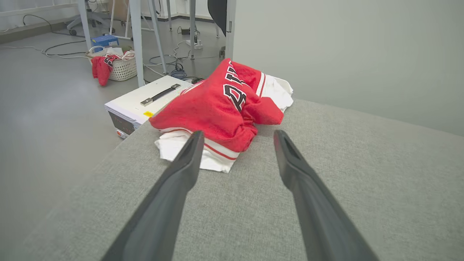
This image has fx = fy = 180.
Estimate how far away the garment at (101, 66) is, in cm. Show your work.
Physical span ≈ 13.5 cm
Endpoints: (91, 62), (111, 71)
Span in pixels = √((111 - 91)² + (71 - 62)²) = 22 px
Depth = focal length · physical span / span in pixels = 180 · 13.5 / 22 = 110.5 cm
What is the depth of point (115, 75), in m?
1.12
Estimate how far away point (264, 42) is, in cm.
57.5
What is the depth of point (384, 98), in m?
0.54
